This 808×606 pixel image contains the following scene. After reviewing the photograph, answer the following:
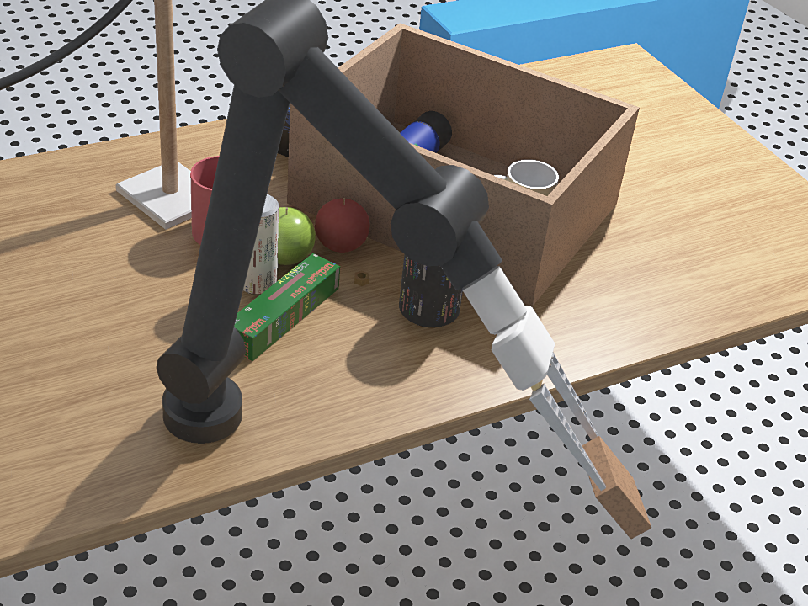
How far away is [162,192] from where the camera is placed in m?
1.808

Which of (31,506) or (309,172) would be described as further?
(309,172)

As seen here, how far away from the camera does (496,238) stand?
1.672m

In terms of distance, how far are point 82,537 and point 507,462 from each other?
1.248m

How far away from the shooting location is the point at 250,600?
7.089ft

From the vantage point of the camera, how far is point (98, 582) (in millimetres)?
2162

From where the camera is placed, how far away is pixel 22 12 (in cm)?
368.7

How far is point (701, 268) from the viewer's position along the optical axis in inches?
71.05

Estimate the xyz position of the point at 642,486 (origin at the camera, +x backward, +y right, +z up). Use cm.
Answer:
(-244.6, 46.4, -35.6)

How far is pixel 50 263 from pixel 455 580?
95.6cm

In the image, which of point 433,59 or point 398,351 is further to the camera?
point 433,59

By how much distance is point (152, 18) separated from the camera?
3728 mm

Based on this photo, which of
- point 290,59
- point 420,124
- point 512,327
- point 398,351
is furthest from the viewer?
point 420,124

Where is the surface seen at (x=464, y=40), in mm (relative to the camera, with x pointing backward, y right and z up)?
(-2847, 136, 594)

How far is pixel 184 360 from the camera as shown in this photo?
1384 mm

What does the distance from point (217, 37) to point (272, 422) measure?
2394mm

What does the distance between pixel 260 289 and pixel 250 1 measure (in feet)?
7.871

